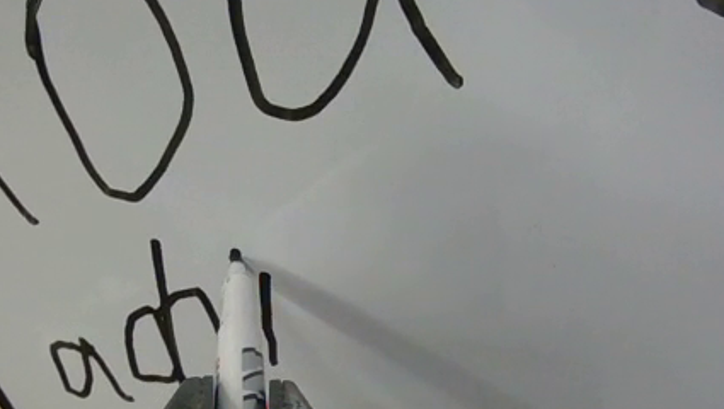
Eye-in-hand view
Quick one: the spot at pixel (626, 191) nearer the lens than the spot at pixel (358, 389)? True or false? True
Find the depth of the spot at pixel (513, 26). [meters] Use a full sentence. Along the camera's viewing axis, the spot at pixel (513, 26) is 0.149 metres out.
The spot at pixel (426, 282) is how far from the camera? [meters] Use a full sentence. The estimated depth of the spot at pixel (426, 282) from the camera is 0.181 metres.
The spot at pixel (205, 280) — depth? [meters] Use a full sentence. The distance between the lens and the spot at pixel (205, 280) is 0.198 metres.
